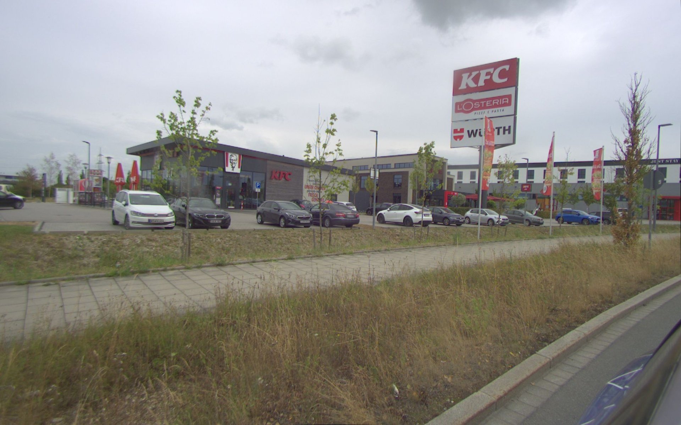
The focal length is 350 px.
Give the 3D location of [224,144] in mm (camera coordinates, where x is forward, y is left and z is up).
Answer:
(35603, 11259, 6204)

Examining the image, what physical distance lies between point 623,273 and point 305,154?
1033 cm

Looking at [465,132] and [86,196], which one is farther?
[465,132]

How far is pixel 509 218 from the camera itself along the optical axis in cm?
2985

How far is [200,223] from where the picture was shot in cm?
1573

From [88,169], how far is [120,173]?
6105 millimetres

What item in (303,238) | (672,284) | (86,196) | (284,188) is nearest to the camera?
(672,284)

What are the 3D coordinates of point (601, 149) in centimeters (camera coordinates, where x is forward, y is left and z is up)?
(2787, -2104, 447)

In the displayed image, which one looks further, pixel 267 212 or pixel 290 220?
pixel 267 212

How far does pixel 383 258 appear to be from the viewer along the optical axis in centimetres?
891

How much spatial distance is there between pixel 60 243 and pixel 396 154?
5480 centimetres

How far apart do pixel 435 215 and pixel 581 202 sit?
59525 mm

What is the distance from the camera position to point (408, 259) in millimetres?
8729

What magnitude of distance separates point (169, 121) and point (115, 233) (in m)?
5.65

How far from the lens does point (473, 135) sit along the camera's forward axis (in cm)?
4703

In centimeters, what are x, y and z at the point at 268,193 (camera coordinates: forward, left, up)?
(3989, 763, 162)

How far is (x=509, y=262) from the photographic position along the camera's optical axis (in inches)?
341

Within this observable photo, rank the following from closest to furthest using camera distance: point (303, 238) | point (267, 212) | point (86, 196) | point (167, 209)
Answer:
1. point (167, 209)
2. point (303, 238)
3. point (267, 212)
4. point (86, 196)

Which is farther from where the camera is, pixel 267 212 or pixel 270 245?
pixel 267 212

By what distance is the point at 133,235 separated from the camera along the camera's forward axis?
13.4m

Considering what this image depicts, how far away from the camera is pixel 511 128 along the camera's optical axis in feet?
145

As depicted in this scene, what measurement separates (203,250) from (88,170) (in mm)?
33161

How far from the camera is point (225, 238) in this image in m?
15.2
